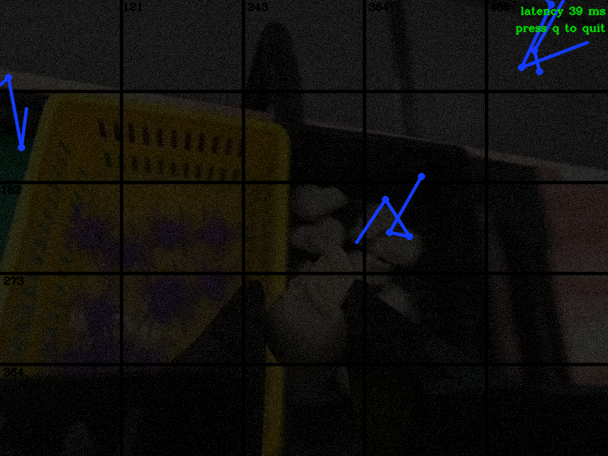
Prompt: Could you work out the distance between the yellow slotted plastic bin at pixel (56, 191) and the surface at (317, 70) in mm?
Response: 1332

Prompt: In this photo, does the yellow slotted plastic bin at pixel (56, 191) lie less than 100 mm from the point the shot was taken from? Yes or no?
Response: no

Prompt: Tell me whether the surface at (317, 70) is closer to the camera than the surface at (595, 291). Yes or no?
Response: no

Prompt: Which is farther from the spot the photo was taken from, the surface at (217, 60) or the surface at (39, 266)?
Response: surface at (217, 60)

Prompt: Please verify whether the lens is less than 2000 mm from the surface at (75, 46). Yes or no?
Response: yes

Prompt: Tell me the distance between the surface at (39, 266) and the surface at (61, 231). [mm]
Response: 23

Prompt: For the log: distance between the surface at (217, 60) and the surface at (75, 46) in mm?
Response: 385

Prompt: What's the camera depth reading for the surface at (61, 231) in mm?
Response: 182

